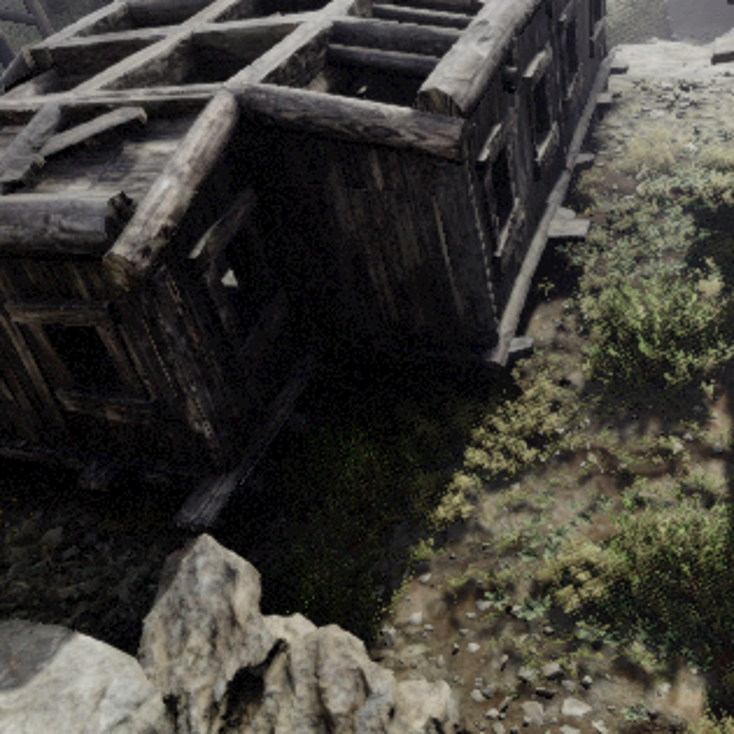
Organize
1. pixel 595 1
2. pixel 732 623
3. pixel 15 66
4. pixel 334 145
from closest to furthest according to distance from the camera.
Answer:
pixel 732 623 → pixel 334 145 → pixel 15 66 → pixel 595 1

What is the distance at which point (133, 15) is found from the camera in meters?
12.7

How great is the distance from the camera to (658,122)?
13860mm

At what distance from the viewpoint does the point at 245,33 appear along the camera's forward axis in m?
10.0

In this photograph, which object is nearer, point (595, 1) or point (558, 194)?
point (558, 194)

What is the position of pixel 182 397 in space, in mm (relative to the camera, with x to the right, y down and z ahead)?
(-1819, 323, 7482)

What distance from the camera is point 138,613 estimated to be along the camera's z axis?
7530 mm

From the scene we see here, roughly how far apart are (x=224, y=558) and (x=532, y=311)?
572 centimetres

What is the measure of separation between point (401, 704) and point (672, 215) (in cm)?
867

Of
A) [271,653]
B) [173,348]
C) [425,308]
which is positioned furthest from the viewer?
[425,308]

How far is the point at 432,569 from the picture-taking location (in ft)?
23.6

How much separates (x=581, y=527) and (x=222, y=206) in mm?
4865

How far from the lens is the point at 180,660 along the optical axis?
5.90m

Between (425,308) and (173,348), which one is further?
(425,308)

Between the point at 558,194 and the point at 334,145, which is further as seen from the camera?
the point at 558,194

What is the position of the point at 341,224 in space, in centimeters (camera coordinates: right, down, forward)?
(-27, -155, 842)

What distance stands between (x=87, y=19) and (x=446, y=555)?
403 inches

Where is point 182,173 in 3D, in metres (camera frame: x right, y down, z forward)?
(-1.71, -1.79, 7.18)

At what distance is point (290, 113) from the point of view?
25.7ft

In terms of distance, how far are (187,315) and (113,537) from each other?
9.43ft

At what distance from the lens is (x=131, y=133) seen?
8.21m

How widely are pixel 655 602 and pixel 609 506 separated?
39.9 inches

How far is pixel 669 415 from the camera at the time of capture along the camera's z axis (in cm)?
814
